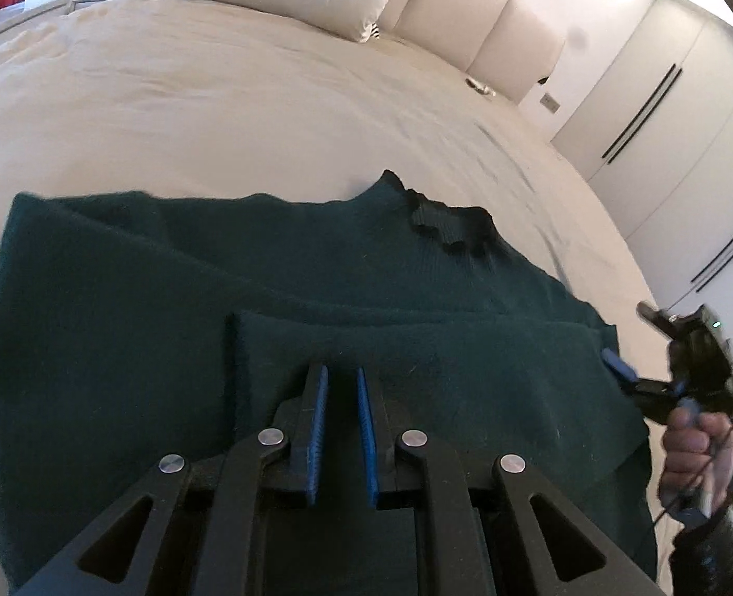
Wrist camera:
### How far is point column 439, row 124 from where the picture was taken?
roughly 51.6 cm

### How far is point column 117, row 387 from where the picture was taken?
roughly 8.8 cm

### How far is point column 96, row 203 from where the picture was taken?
roughly 11.9 cm

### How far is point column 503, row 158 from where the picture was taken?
roughly 58.7 cm

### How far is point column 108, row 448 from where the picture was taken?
roughly 7.5 cm

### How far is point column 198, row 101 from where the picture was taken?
roughly 24.5 cm

